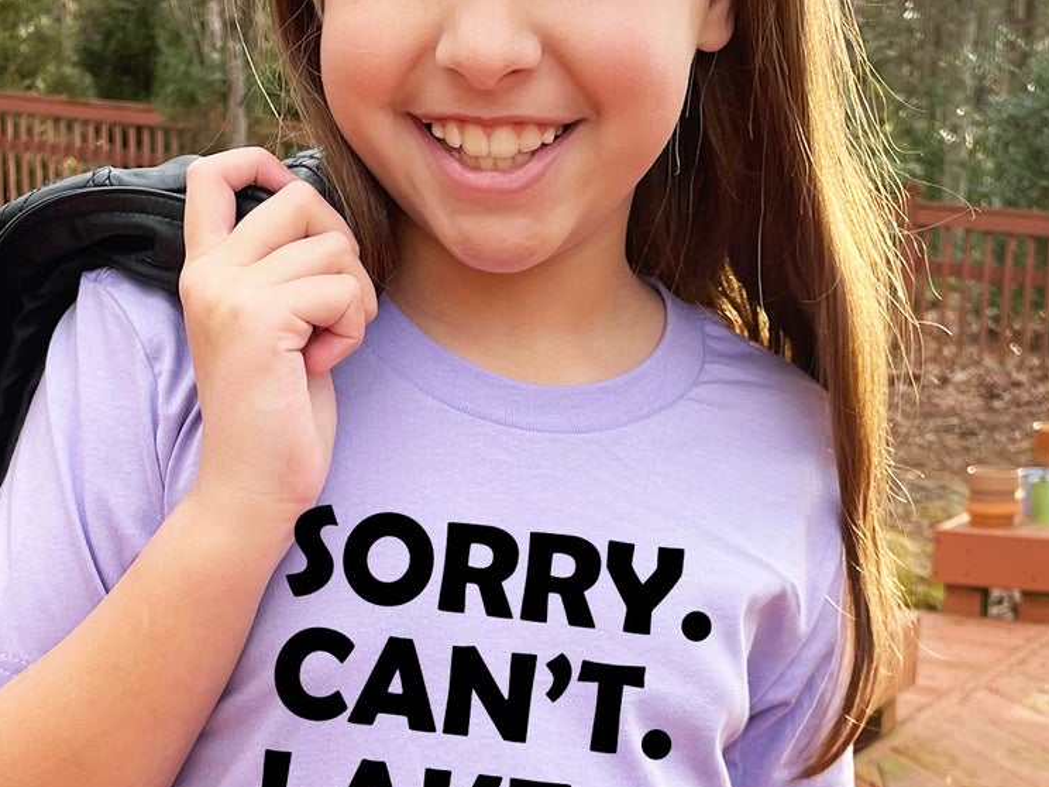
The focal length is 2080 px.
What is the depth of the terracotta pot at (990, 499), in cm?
556.2
